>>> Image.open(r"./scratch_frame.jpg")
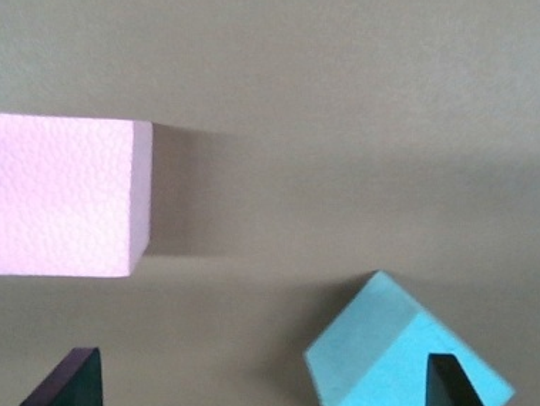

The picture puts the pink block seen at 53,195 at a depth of 8.1 inches.
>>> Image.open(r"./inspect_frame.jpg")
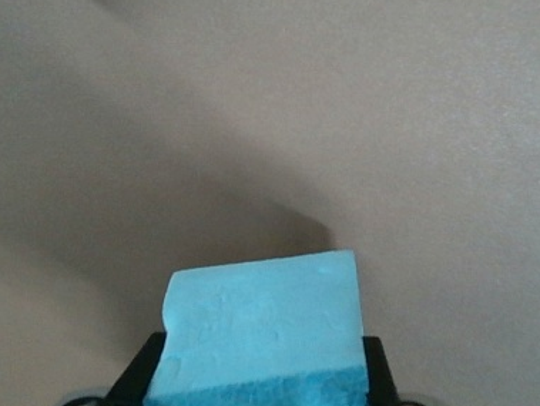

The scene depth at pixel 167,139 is 7.1 inches.
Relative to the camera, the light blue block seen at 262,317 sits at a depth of 5.7 inches.
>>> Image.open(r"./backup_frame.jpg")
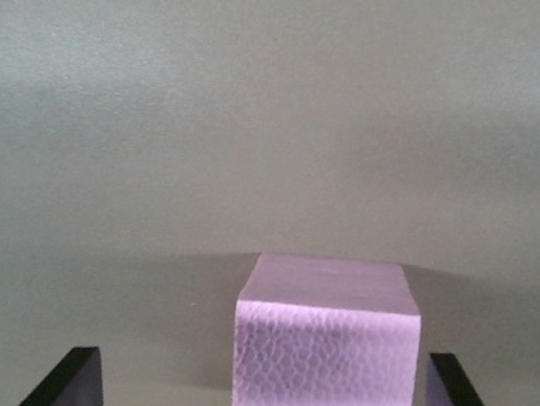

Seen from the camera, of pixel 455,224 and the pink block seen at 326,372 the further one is pixel 455,224.
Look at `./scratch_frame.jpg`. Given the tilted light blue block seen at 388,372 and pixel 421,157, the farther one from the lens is pixel 421,157.
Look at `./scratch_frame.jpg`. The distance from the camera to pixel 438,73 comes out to 10.7 inches.
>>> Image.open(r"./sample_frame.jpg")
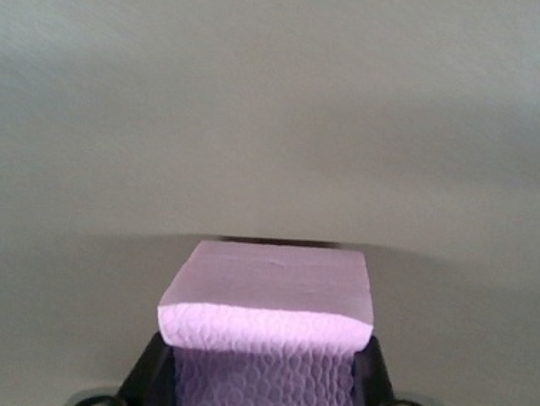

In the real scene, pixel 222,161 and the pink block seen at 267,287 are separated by 2.6 inches, point to point.
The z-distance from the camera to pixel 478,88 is 7.9 inches.
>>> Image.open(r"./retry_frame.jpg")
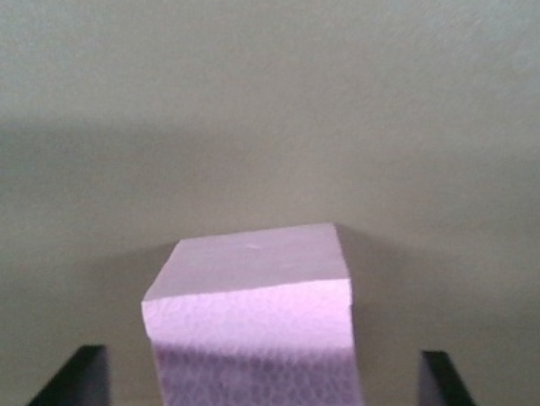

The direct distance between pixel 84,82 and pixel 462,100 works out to 5.4 inches.
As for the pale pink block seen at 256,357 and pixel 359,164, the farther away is pixel 359,164.
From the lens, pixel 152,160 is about 8.1 inches away.
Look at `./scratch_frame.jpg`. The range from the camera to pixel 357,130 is 10.7 inches.
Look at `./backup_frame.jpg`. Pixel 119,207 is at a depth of 9.7 inches.
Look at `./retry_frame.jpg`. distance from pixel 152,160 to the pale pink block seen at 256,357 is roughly 3.7 inches
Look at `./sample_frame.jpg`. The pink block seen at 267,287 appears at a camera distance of 6.3 inches.
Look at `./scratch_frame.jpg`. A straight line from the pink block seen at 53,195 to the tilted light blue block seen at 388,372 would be 5.8 inches long.
